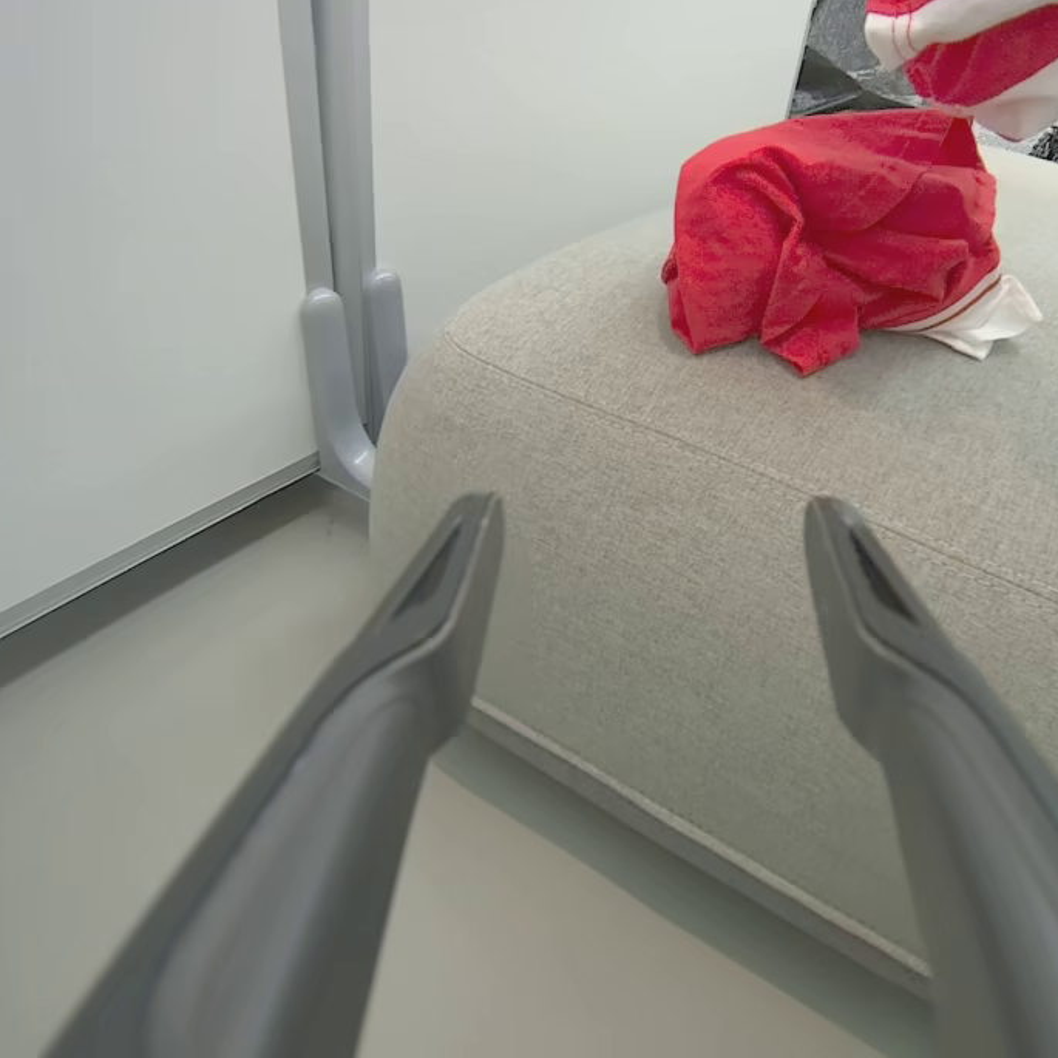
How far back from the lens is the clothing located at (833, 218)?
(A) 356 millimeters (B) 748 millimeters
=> A
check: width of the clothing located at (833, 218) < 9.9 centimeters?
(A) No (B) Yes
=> A
